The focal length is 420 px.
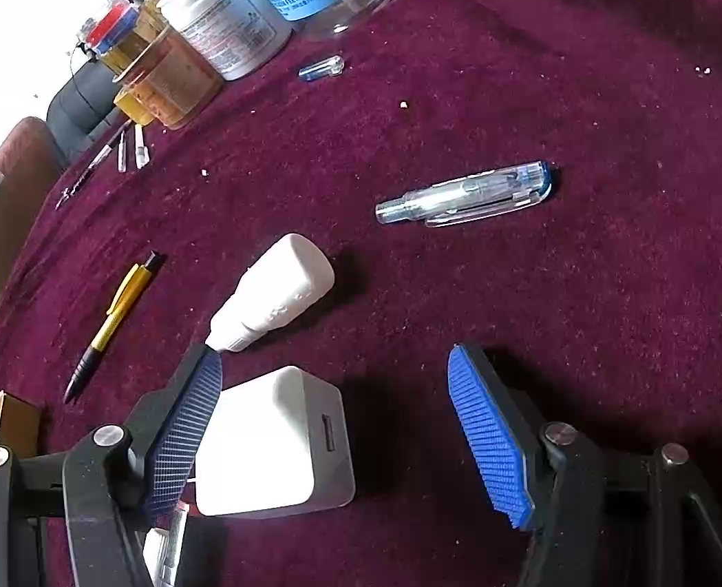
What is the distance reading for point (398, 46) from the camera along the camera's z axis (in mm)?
223

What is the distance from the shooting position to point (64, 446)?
22.5cm

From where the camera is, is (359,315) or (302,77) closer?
(359,315)

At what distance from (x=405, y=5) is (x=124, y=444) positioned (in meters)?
0.291

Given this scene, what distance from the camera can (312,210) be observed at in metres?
0.196

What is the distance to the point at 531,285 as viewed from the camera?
0.414ft

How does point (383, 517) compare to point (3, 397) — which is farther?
point (3, 397)

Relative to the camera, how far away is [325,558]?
11.8 cm

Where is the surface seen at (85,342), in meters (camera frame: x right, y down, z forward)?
(-0.204, 0.043, 0.268)

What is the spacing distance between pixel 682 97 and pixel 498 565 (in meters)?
0.170

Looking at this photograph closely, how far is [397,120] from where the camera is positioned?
194 mm

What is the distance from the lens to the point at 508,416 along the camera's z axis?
0.284ft

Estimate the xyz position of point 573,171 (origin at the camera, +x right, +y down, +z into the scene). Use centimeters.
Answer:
(7.6, -4.1, 13.3)

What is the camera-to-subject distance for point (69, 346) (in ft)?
0.921

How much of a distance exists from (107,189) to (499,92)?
42.1 centimetres

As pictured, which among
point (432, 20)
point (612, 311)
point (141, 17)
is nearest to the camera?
point (612, 311)

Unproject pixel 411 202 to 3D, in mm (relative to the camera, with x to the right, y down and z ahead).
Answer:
(19, -33, 155)

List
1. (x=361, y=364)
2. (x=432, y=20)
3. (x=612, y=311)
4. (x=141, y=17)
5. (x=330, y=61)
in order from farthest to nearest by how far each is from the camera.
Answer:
(x=141, y=17), (x=330, y=61), (x=432, y=20), (x=361, y=364), (x=612, y=311)

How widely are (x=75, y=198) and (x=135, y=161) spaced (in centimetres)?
18.6

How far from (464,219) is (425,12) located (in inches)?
6.51

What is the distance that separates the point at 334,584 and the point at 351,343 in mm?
86

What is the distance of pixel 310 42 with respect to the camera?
294 mm
